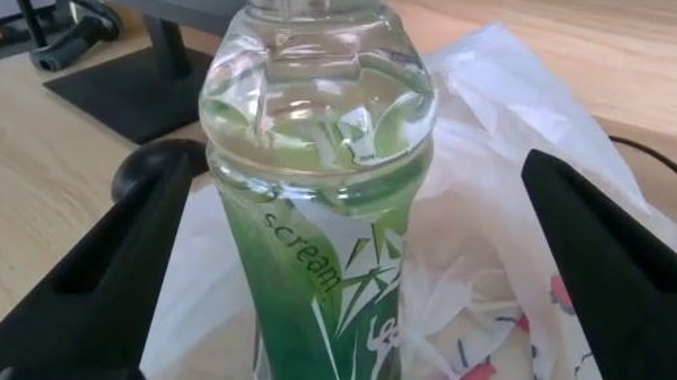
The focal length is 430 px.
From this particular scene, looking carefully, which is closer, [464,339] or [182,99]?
[464,339]

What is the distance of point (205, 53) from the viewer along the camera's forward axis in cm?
57.6

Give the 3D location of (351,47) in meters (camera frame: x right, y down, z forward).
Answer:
(0.003, -0.029, 0.089)

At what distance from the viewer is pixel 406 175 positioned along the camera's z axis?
0.346 feet

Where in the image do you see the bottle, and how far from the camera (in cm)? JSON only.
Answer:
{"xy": [317, 209], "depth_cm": 10.1}

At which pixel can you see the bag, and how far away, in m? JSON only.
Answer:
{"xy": [501, 91], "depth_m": 0.205}

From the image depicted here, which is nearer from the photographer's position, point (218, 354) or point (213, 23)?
point (218, 354)

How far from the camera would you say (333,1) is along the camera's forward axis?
8.4cm

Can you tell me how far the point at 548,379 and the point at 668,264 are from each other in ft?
0.506

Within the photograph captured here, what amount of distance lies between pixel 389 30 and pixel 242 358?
0.533ft

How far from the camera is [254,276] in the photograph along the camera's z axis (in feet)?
0.422

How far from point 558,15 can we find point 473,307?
31.7cm

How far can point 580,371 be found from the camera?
7.55 inches

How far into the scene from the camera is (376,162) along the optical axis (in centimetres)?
9.8

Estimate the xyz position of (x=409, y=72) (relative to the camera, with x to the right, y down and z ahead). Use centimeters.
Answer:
(1.6, -2.7, 10.0)

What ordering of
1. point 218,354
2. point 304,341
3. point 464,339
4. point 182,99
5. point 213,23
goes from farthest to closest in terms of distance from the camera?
point 182,99 > point 213,23 > point 464,339 > point 218,354 > point 304,341

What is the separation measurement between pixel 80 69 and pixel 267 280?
0.592 metres

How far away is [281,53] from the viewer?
8.8 centimetres

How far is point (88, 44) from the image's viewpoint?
61.2cm
